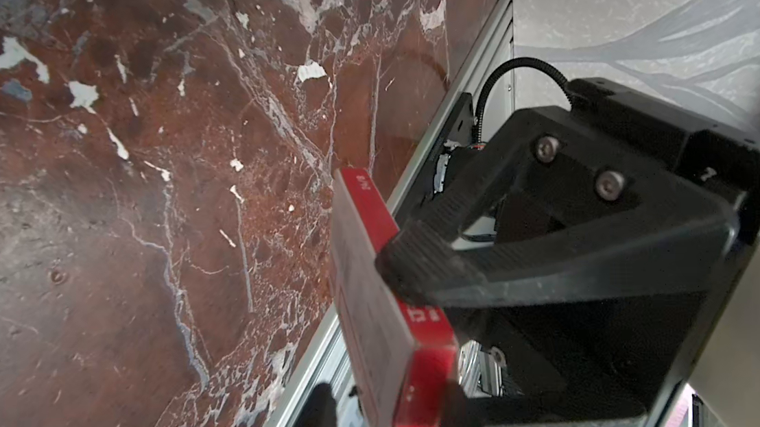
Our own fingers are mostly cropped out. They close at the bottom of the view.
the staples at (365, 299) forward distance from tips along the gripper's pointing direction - 2.2 cm
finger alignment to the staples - 0.4 cm left, 0.8 cm up
